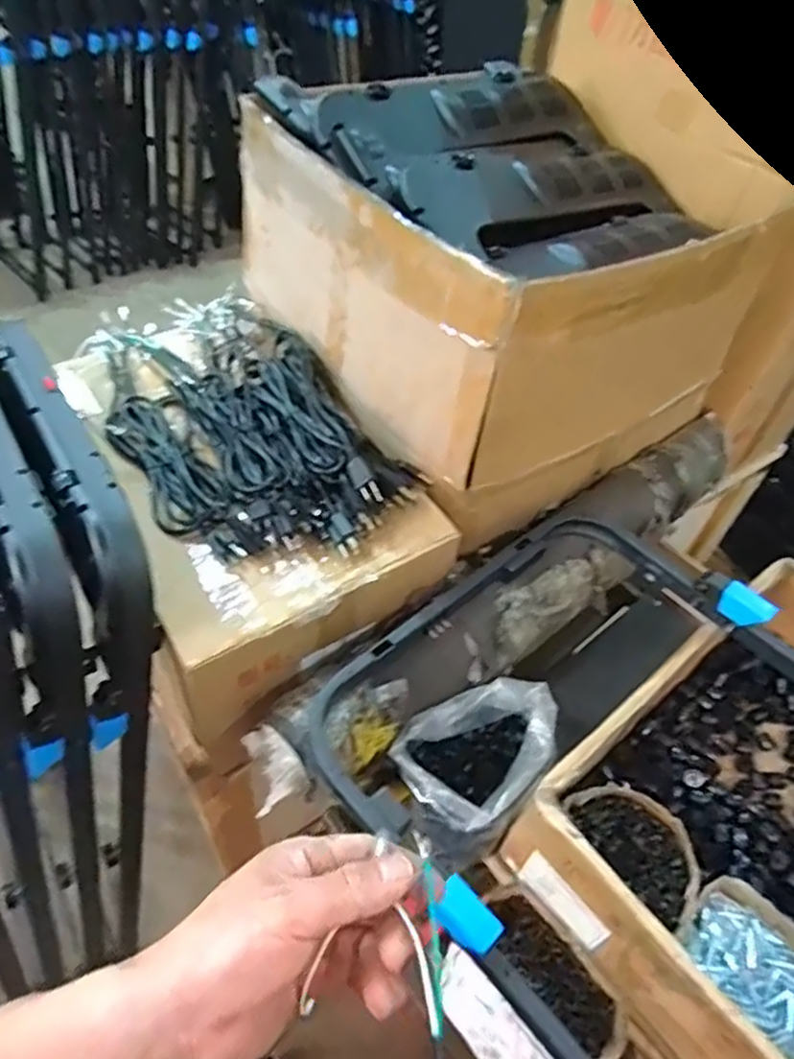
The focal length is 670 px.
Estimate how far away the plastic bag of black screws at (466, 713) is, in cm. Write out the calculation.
Edges: (402, 780), (556, 703)
Physical size ~ 20.2 cm
Apparent size = sqrt((556 - 402)**2 + (780 - 703)**2) = 172 px
Distance from the camera = focal length * physical size / apparent size = 670 * 20.2 / 172 = 78.7 cm
